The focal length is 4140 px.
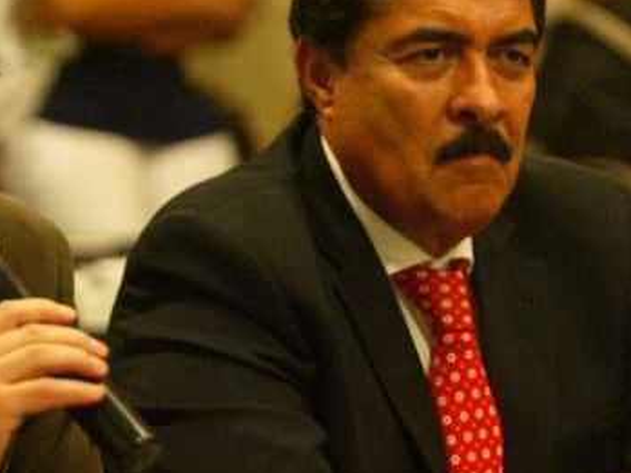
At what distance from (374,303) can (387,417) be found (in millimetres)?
131

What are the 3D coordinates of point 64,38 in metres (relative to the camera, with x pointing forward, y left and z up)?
(8.56, 0.52, 0.41)

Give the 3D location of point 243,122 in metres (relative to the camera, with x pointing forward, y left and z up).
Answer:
(9.70, 0.17, 0.27)

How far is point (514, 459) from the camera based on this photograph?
4.29m

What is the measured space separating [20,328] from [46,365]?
46 millimetres

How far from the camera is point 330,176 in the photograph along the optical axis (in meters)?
4.39

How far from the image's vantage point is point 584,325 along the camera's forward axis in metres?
4.54

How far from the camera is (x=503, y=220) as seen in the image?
15.1 feet

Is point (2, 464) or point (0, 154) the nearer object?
point (2, 464)

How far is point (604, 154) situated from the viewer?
9185 millimetres

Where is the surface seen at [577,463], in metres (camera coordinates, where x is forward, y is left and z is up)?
(4.41, -0.28, -0.24)

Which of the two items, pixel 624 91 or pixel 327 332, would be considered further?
pixel 624 91

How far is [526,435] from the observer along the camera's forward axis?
430cm

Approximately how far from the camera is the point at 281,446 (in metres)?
3.87

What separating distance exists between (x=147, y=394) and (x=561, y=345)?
0.63m

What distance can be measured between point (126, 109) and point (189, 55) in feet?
1.50

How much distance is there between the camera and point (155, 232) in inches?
164

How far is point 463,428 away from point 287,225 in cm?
27

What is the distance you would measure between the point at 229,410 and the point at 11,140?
181 inches

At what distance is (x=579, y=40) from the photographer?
9.42 metres

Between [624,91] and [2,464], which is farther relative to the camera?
[624,91]
